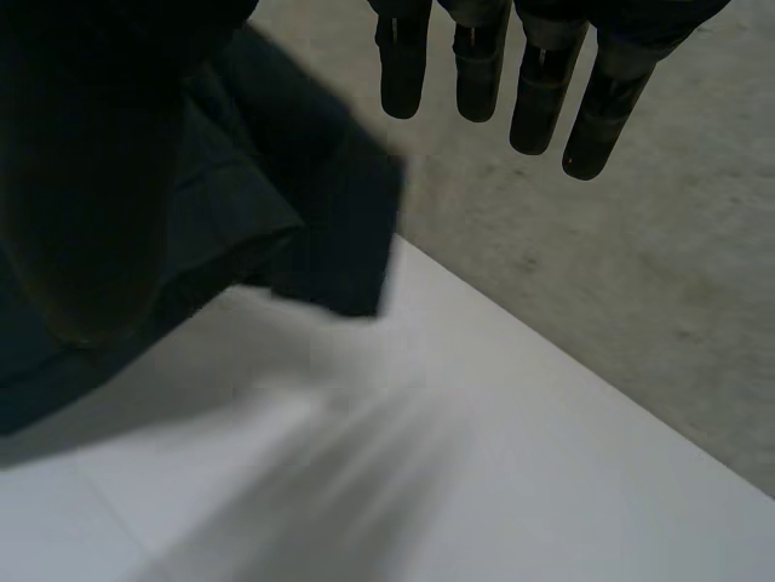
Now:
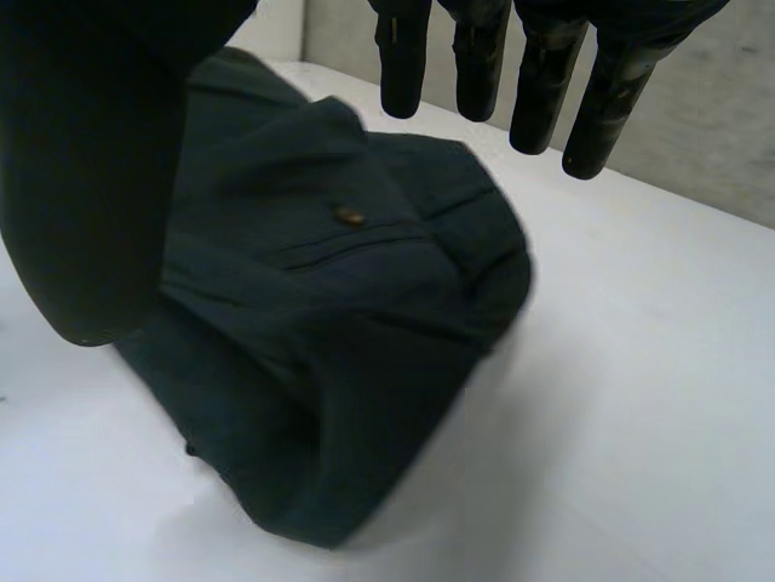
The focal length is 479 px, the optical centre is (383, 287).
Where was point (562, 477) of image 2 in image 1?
[220, 546]
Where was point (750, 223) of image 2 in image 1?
[506, 314]
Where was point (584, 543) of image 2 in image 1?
out of view
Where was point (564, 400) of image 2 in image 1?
[257, 470]
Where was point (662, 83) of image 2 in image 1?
[459, 181]
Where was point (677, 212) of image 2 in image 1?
[450, 295]
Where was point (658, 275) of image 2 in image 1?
[400, 355]
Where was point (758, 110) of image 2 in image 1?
[522, 223]
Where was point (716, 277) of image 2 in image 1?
[453, 361]
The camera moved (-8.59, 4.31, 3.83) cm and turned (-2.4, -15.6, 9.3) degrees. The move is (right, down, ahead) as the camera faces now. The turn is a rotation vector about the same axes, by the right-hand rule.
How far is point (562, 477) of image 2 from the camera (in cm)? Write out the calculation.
Match in image 1: (220, 546)
Lens distortion: small
Without the rotation = (220, 546) rotated by (2.4, 15.6, -9.3) degrees = (397, 522)
Parallax in x = 397 - 562 = -165 px
Pixels from centre = 397 - 383 = 14 px
Depth = (focal length · move right - pixels from centre · move ahead) / parallax = (479 · (-8.59) - 14 · 3.83) / (-165) = (-4114.61 - 53.62) / (-165) = -4168.23 / (-165) = 25.3 cm
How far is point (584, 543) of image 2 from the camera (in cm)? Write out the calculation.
Match in image 1: out of view, so can't triangulate
Depth ≈ 22.0 cm
